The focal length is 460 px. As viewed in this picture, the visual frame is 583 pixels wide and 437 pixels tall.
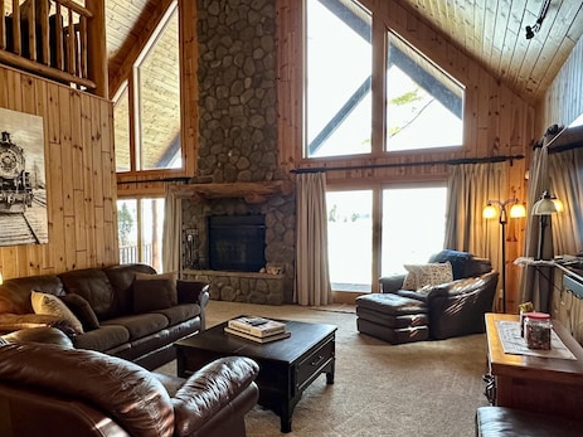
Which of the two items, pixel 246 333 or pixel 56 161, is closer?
pixel 246 333

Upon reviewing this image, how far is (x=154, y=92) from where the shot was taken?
8.18 m

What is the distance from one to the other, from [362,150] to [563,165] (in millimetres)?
3578

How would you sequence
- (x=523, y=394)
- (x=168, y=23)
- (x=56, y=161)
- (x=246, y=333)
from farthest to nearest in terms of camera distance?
1. (x=168, y=23)
2. (x=56, y=161)
3. (x=246, y=333)
4. (x=523, y=394)

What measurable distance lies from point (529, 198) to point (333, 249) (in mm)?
2833

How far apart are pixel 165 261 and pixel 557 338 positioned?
604 cm

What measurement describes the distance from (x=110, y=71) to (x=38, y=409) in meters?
7.84

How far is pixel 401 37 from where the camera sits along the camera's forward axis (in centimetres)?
649

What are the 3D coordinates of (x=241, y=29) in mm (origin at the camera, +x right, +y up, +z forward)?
(-802, 2916, 7237)

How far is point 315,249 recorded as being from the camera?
6.77m

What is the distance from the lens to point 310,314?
20.2ft

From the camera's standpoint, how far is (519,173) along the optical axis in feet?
19.7

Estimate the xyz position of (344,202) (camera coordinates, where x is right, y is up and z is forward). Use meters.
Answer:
(0.76, 0.23, 6.86)

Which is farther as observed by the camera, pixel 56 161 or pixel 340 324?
pixel 340 324

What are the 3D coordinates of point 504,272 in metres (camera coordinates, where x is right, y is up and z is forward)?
(2.59, -0.68, 5.82)

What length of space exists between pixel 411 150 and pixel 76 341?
4941 mm

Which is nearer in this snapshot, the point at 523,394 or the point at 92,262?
the point at 523,394

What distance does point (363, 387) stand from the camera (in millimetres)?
3573

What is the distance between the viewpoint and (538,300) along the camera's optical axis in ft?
14.2

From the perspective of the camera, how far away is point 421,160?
6.38 metres

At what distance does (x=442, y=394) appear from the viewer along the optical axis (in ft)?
11.3

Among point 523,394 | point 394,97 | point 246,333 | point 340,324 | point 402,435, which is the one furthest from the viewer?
point 394,97

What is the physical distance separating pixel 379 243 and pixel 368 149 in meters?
1.36
